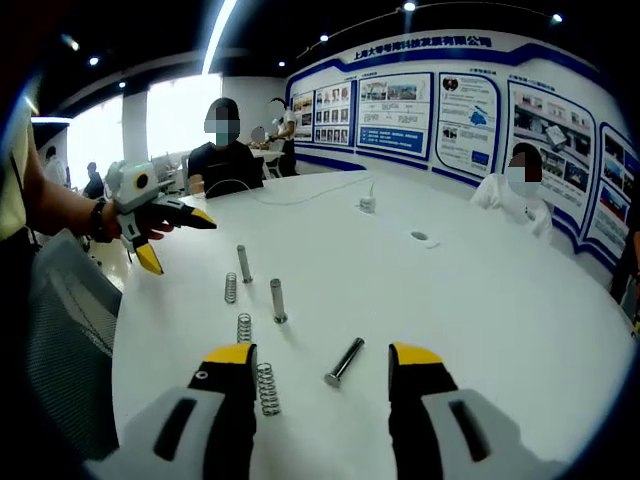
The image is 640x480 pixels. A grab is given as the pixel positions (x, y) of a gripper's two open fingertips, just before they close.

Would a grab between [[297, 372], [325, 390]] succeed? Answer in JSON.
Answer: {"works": false, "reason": "slips"}

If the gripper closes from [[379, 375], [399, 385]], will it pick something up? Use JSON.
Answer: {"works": false, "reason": "misses"}

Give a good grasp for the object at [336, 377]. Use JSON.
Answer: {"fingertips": [[334, 352], [361, 369]]}

